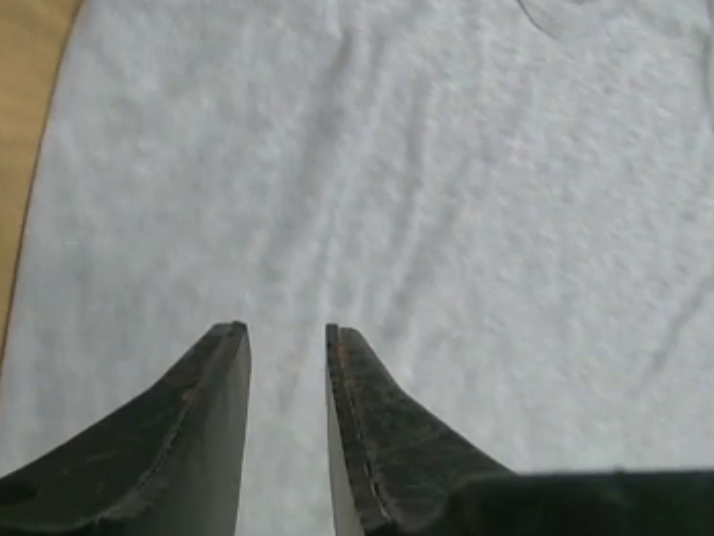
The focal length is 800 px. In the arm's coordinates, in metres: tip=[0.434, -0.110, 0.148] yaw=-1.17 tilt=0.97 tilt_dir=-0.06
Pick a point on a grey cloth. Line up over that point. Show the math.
Grey cloth: pixel (440, 127)
Going straight down, the gripper lands at: (89, 287)
Error right in the picture ≈ 0.138 m
Error up in the picture ≈ 0.054 m
Picture right, in the arm's axes = (cos(yaw), sin(yaw)) = (cos(-1.17), sin(-1.17)) = (0.390, -0.921)
Picture up, in the arm's axes = (-sin(yaw), cos(yaw)) = (0.921, 0.390)
Move = error right · picture right + error up · picture up = 0.138 · (0.390, -0.921) + 0.054 · (0.921, 0.390) = (0.104, -0.106) m
Goal = tip + move = (0.434, -0.110) + (0.104, -0.106) = (0.538, -0.216) m
Distance to move = √(0.104² + (-0.106)²) = 0.148 m
Lined up already (within 0.02 m)? 0.148 ≥ 0.02, so no
